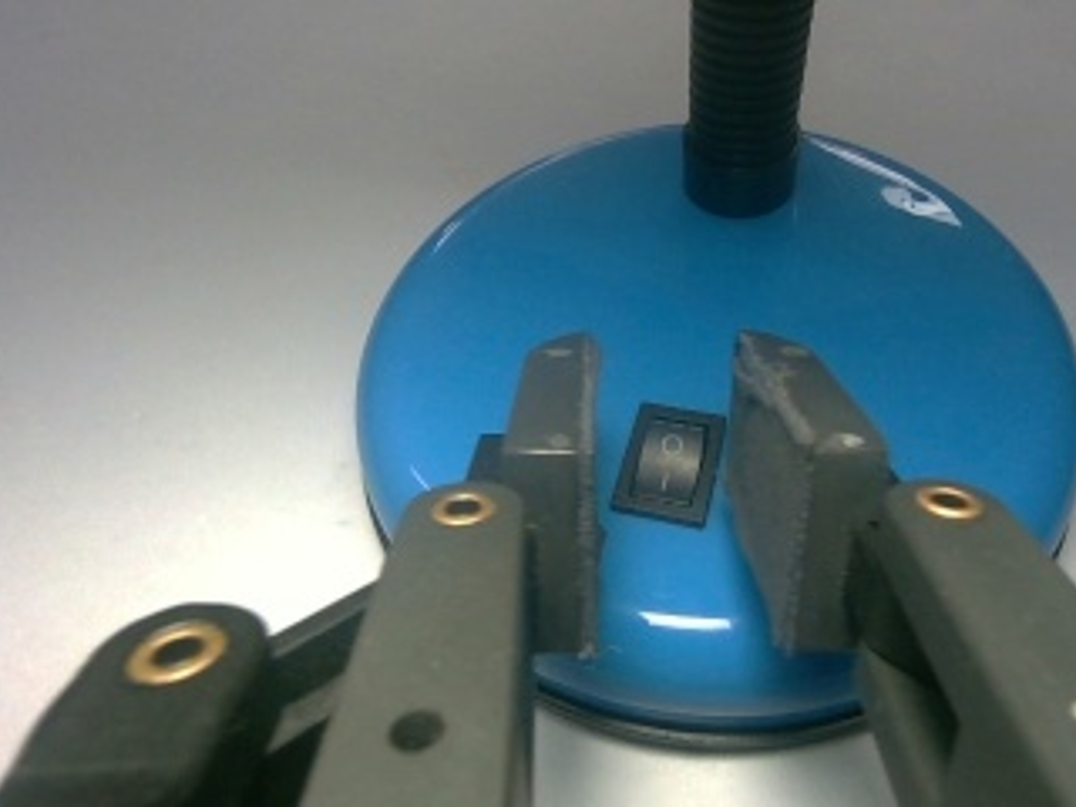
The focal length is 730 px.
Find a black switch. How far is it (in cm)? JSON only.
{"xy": [674, 445], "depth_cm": 11.7}
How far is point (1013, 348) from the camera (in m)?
0.13
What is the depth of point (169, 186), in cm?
20.6
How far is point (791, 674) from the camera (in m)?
0.10
